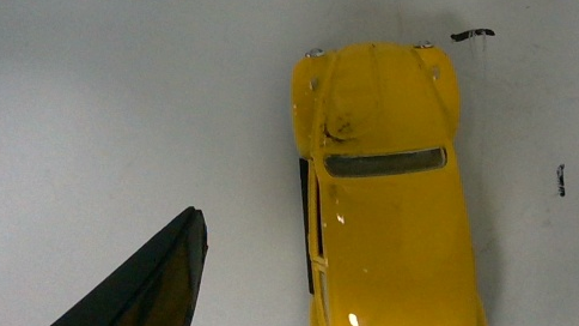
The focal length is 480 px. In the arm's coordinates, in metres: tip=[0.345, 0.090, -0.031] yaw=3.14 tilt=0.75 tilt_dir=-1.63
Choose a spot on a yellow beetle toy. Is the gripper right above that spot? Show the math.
Yellow beetle toy: pixel (385, 206)
Going straight down, the gripper lands at: (370, 211)
Offset right in the picture: about 0.003 m
Offset up in the picture: about 0.001 m
Picture right, in the arm's axes = (cos(yaw), sin(yaw)) = (cos(3.14), sin(3.14)) = (-1.000, 0.002)
Picture up, in the arm's axes = (-sin(yaw), cos(yaw)) = (-0.002, -1.000)
Move = offset right * picture right + offset up * picture up = 0.003 * (-1.000, 0.002) + 0.001 * (-0.002, -1.000) = (-0.003, -0.001) m
Goal = tip + move = (0.345, 0.090) + (-0.003, -0.001) = (0.342, 0.089) m
Distance to move = sqrt((-0.003)^2 + (-0.001)^2) = 0.003 m
Lined up (within 0.02 m)? 0.003 < 0.02, so yes
